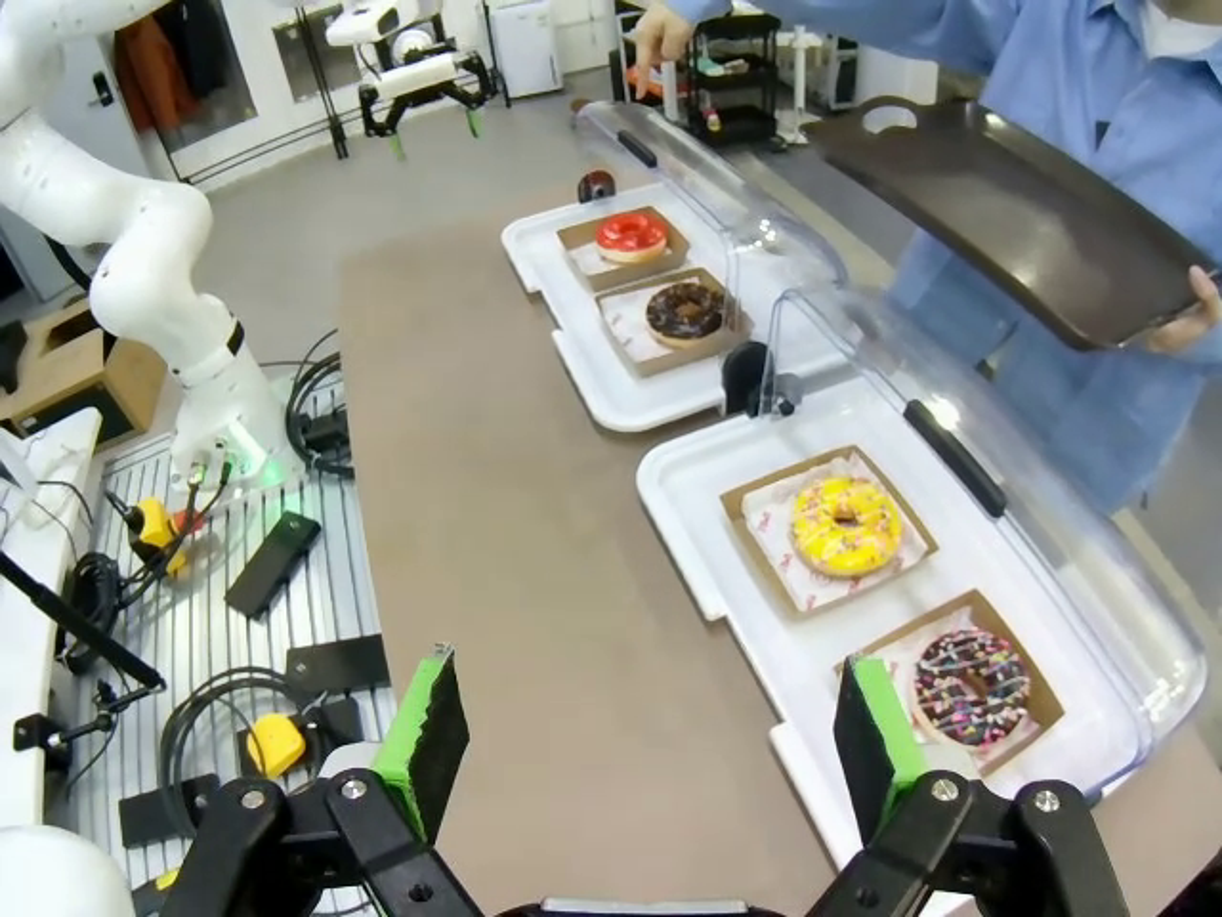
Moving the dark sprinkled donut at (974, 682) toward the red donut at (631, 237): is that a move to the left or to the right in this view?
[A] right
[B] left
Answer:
[B]
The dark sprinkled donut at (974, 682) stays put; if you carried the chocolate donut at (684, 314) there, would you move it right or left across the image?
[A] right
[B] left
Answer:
[A]
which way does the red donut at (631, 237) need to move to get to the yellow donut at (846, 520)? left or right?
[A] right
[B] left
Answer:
[A]
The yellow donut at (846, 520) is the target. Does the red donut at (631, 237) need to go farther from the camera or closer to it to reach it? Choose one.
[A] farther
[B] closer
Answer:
[B]
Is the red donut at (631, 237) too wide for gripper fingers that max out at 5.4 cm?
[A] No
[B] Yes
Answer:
[B]
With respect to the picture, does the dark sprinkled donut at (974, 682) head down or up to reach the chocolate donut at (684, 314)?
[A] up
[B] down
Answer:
[A]
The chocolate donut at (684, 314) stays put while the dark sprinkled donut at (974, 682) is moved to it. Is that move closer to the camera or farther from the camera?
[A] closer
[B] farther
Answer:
[B]
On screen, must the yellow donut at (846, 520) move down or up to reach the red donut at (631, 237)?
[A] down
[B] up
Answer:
[B]
